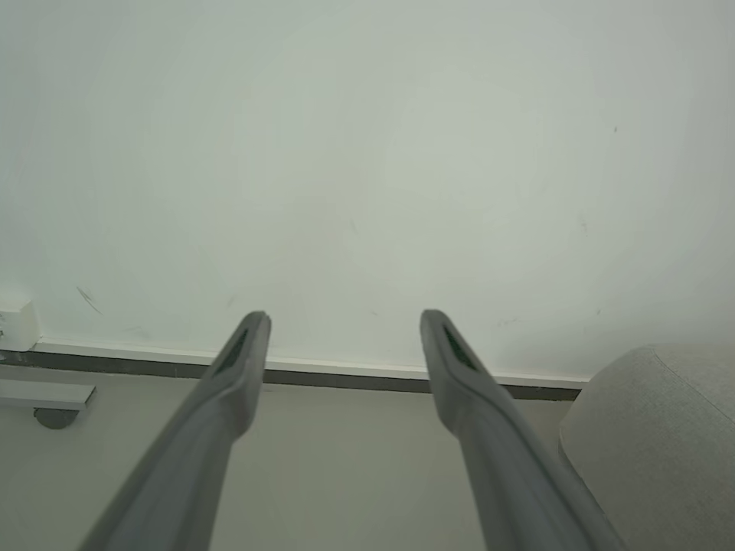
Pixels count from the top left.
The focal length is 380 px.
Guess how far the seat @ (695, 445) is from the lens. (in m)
About 0.453 m
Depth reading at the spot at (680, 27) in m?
About 0.578 m
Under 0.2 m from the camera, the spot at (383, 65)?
No
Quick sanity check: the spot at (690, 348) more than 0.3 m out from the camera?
Yes
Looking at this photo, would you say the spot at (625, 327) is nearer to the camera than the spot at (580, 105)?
No
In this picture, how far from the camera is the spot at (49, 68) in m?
About 0.477 m
